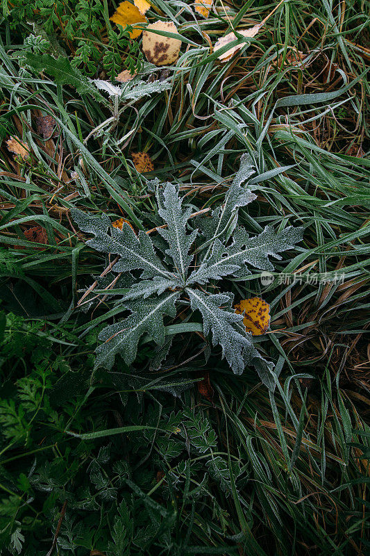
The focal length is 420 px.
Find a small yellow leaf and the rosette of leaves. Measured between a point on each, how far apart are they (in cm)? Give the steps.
Small yellow leaf: pixel (231, 39), depth ≈ 55.2 cm
Rosette of leaves: pixel (187, 272), depth ≈ 50.9 cm
Difference across the image ≈ 31.2 cm
Depth difference = 55.2 - 50.9 = 4.3 cm
Straight-line distance = √(difference across the image² + depth difference²) = √(31.2² + 4.3²) = 31.5 cm
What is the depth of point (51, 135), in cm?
54.4
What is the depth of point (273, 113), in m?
0.562
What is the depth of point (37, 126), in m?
0.555
